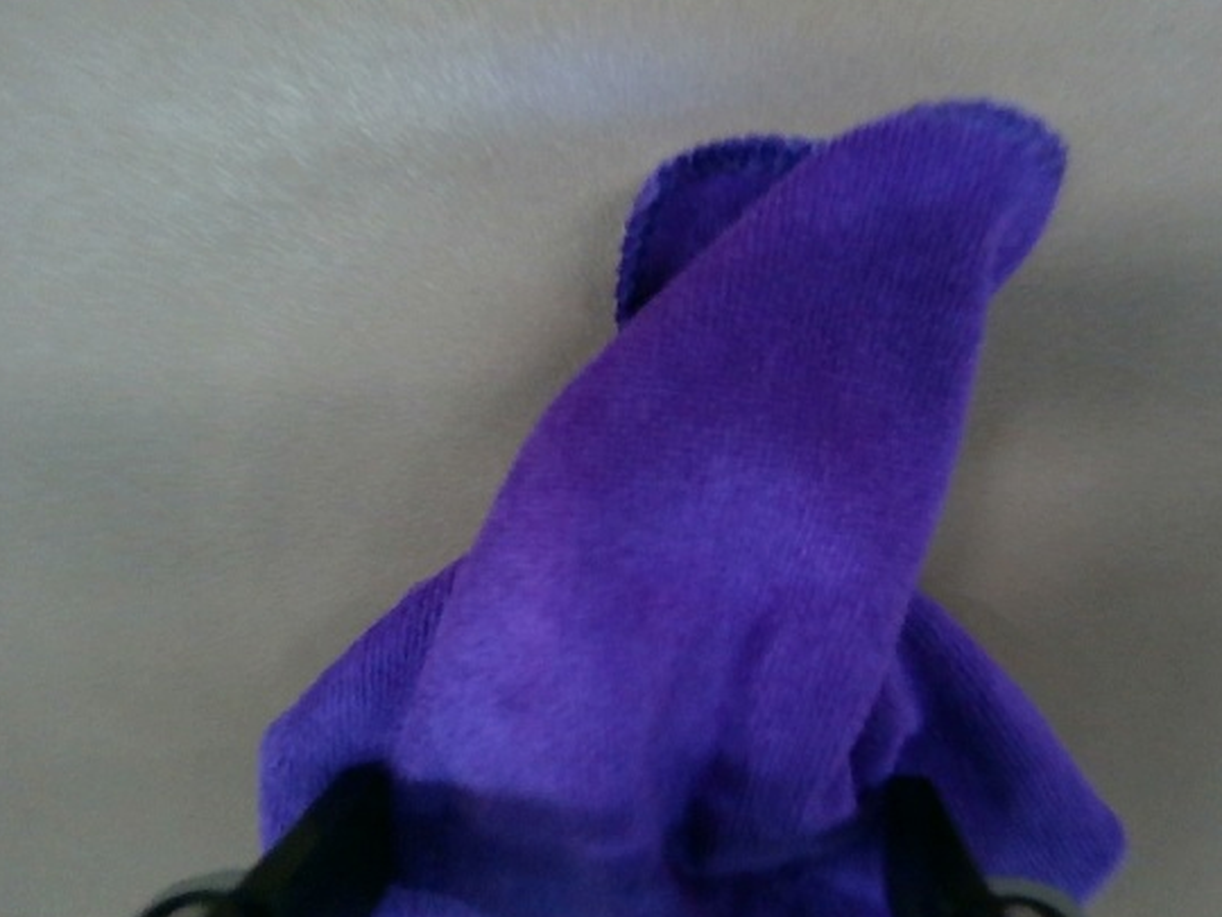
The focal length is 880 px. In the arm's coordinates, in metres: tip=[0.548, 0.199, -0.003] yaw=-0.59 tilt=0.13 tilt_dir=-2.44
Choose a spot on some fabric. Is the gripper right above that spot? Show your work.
Fabric: pixel (637, 859)
Where the gripper would land: (645, 795)
Error right in the picture ≈ 0.002 m
Error up in the picture ≈ 0.012 m (measured parallel to the ground, though from here the point appears below the landing spot)
Picture right, in the arm's axes = (cos(yaw), sin(yaw)) = (cos(-0.59), sin(-0.59)) = (0.831, -0.556)
Picture up, in the arm's axes = (-sin(yaw), cos(yaw)) = (0.556, 0.831)
Move = error right × picture right + error up × picture up = 0.002 × (0.831, -0.556) + 0.012 × (0.556, 0.831) = (0.008, 0.009) m
Goal = tip + move = (0.548, 0.199) + (0.008, 0.009) = (0.556, 0.208) m
Distance to move = √(0.008² + 0.009²) = 0.012 m
Lined up (within 0.02 m)? 0.012 < 0.02, so yes
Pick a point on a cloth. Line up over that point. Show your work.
Cloth: pixel (763, 567)
Where the gripper would land: (645, 795)
Error right in the picture ≈ 0.021 m
Error up in the picture ≈ 0.056 m
Picture right, in the arm's axes = (cos(yaw), sin(yaw)) = (cos(-0.59), sin(-0.59)) = (0.831, -0.556)
Picture up, in the arm's axes = (-sin(yaw), cos(yaw)) = (0.556, 0.831)
Move = error right × picture right + error up × picture up = 0.021 × (0.831, -0.556) + 0.056 × (0.556, 0.831) = (0.049, 0.035) m
Goal = tip + move = (0.548, 0.199) + (0.049, 0.035) = (0.597, 0.234) m
Distance to move = √(0.049² + 0.035²) = 0.060 m
Already lined up (within 0.02 m)? 0.060 ≥ 0.02, so no
